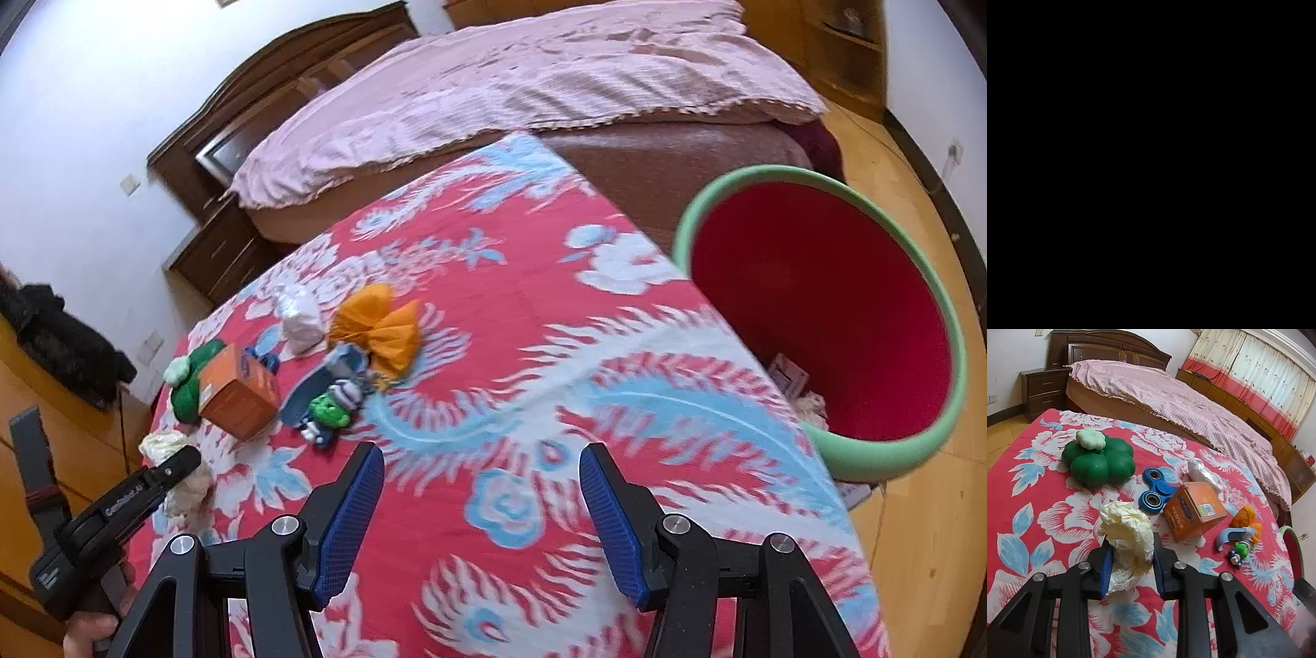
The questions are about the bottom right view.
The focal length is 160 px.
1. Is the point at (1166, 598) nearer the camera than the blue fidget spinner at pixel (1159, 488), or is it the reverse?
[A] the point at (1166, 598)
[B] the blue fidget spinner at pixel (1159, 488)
A
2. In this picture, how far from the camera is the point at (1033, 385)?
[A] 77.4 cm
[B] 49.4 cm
A
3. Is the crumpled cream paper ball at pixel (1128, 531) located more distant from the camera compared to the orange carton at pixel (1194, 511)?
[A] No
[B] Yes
A
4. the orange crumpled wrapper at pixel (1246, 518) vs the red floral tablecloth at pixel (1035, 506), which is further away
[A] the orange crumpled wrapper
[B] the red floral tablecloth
A
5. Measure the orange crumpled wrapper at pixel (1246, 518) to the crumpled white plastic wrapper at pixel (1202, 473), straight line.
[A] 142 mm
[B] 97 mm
B
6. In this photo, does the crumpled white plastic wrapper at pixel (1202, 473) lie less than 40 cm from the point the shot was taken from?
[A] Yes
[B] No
A
